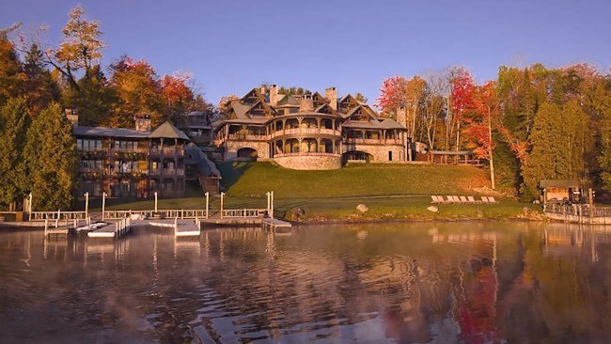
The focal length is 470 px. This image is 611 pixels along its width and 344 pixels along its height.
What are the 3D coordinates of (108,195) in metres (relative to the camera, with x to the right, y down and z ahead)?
(-23.05, 2.70, 55.00)

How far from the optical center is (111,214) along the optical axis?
4169 centimetres

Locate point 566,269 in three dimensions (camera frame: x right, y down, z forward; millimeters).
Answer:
(12050, 4494, 21703)

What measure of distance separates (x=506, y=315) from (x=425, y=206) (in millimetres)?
33916

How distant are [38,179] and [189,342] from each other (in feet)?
113

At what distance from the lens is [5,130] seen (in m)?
41.0

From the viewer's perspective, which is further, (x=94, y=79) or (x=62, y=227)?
(x=94, y=79)

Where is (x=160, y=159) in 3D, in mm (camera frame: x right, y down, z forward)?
(-17543, -1533, 56750)

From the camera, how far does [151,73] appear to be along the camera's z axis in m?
78.7

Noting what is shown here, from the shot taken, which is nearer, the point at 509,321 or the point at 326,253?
the point at 509,321

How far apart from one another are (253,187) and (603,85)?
54481 mm

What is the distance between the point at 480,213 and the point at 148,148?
38.5 m

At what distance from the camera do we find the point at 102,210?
133 ft

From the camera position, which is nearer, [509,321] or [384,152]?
[509,321]

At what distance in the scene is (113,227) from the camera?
33.8 meters

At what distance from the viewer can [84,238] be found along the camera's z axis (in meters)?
33.2

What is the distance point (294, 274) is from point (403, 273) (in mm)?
4788

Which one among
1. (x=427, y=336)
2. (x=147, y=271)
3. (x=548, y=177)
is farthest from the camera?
(x=548, y=177)

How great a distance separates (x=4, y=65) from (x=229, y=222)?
34.2 meters

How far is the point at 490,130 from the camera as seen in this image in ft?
219

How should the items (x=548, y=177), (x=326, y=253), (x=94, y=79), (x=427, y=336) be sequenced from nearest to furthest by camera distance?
(x=427, y=336) → (x=326, y=253) → (x=548, y=177) → (x=94, y=79)

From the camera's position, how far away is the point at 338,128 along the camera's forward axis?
7369cm

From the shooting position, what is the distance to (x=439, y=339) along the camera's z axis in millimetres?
12062
